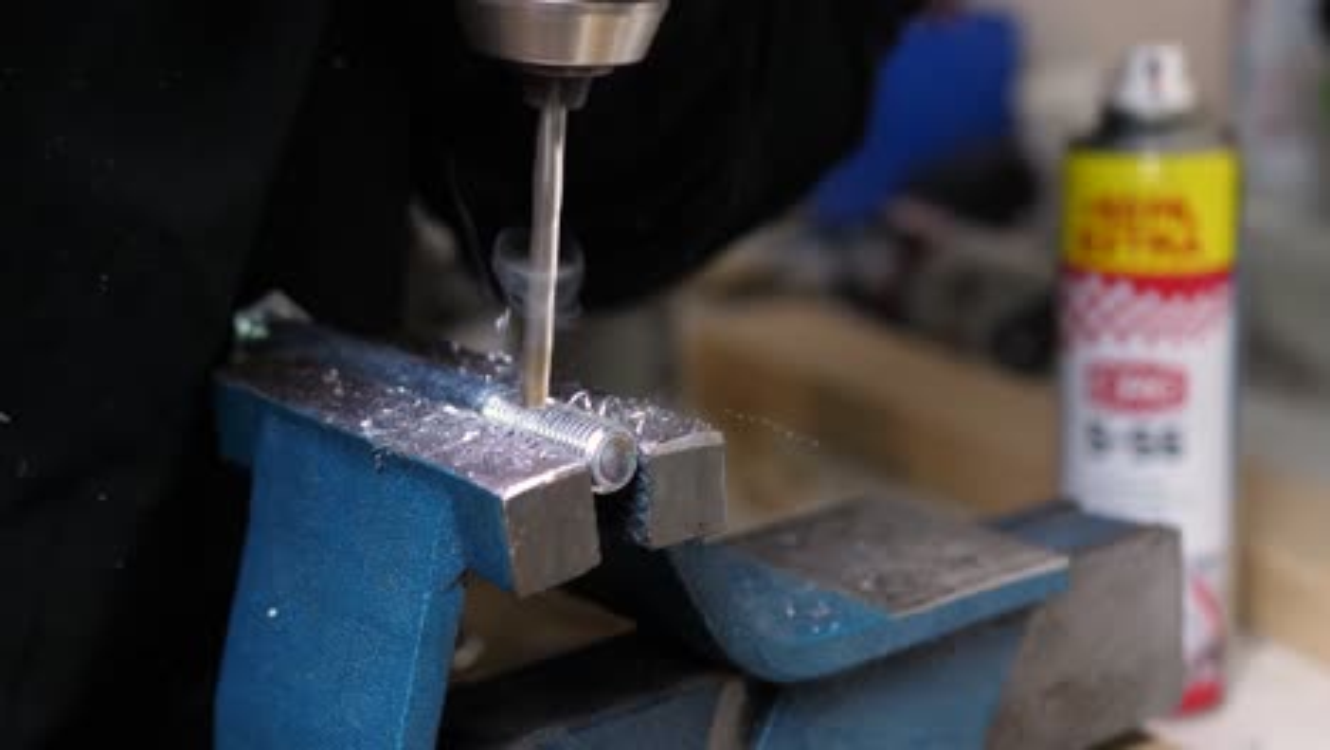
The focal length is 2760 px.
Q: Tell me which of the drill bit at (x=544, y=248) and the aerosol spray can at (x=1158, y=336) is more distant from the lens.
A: The farther one is the aerosol spray can.
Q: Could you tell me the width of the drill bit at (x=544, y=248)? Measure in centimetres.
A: I'd put it at 0.6 cm.
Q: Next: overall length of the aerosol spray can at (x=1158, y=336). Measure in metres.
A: Roughly 0.209 m at its longest.
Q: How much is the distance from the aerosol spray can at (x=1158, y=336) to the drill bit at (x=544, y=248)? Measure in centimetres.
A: Close to 26.5 cm.
